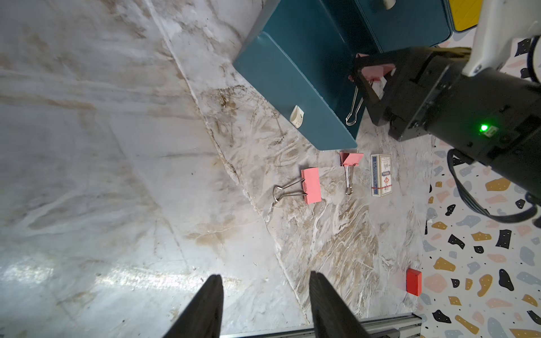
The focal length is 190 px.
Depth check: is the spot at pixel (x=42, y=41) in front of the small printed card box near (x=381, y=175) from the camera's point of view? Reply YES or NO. YES
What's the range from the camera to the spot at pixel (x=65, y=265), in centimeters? Close to 14.6 centimeters.
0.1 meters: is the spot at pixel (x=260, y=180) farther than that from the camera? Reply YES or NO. YES
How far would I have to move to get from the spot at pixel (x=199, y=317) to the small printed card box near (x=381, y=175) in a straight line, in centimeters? Roughly 43.6 centimeters in a straight line.
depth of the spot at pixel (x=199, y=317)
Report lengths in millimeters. 67 millimeters from the camera.
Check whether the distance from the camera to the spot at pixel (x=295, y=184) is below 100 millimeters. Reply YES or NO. NO
